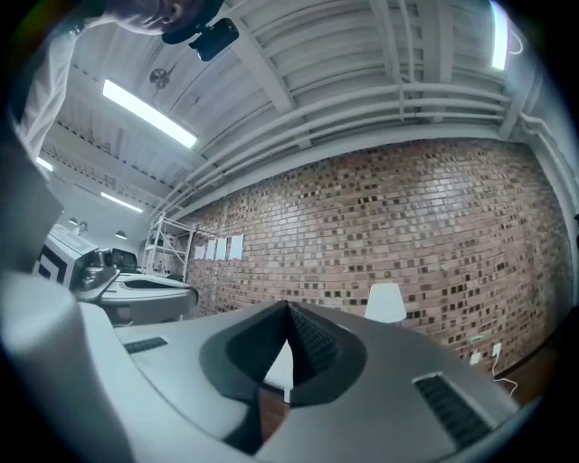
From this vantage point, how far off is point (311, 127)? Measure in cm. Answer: The camera is 108.5cm from point (311, 127).
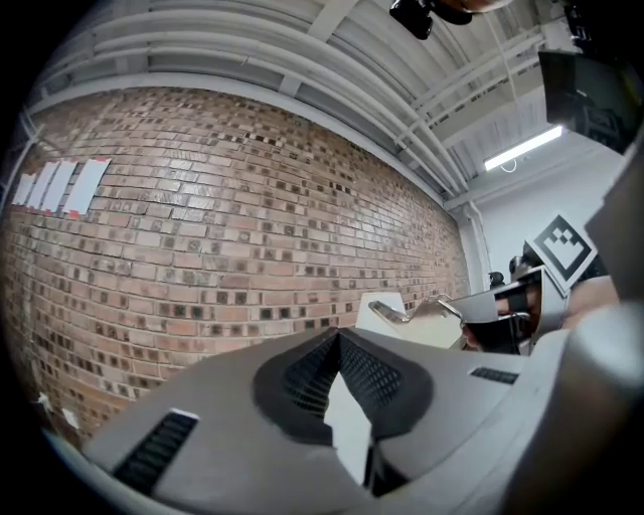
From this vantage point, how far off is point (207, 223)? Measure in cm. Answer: The camera is 48.3cm from point (207, 223).
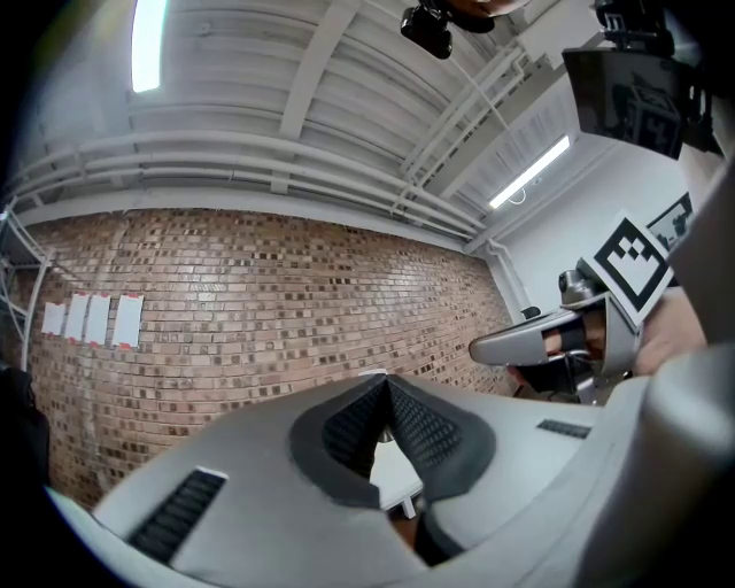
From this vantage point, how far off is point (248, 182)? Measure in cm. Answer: The camera is 111.7cm from point (248, 182).
